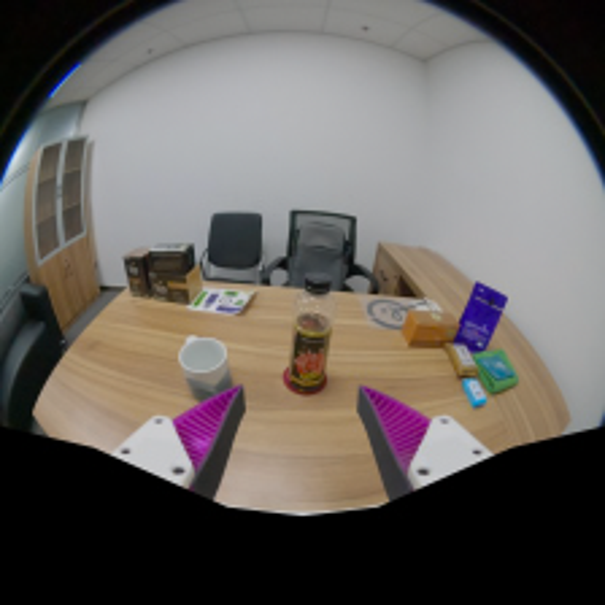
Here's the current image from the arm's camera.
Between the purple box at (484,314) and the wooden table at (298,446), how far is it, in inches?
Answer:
About 23.7 inches apart.
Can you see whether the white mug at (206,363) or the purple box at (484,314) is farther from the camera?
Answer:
It would be the purple box.
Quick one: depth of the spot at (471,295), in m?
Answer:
Around 0.551 metres.
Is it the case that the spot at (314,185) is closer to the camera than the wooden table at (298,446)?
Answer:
No.
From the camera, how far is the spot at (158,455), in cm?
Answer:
That's 6.0 centimetres.
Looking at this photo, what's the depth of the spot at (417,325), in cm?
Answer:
Roughly 54.7 centimetres from the viewpoint.
